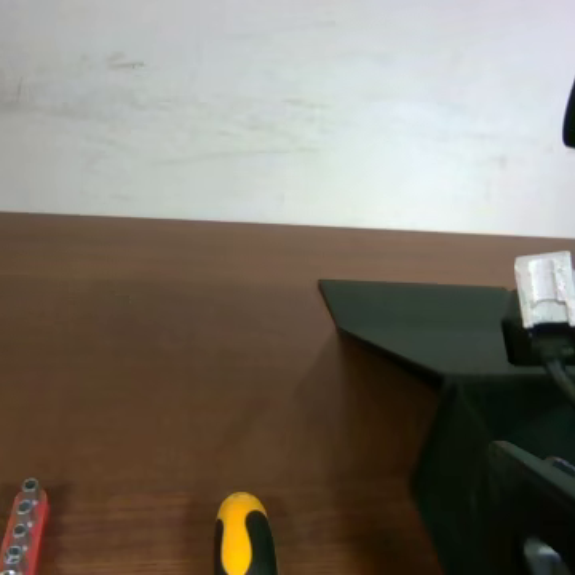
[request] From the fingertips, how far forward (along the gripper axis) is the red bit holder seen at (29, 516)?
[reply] Approximately 10.7 centimeters.
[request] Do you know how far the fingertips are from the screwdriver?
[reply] Approximately 16.2 centimeters.
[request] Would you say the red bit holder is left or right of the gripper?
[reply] Left.
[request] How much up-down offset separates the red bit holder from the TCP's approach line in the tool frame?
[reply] Down 14.0 centimeters.
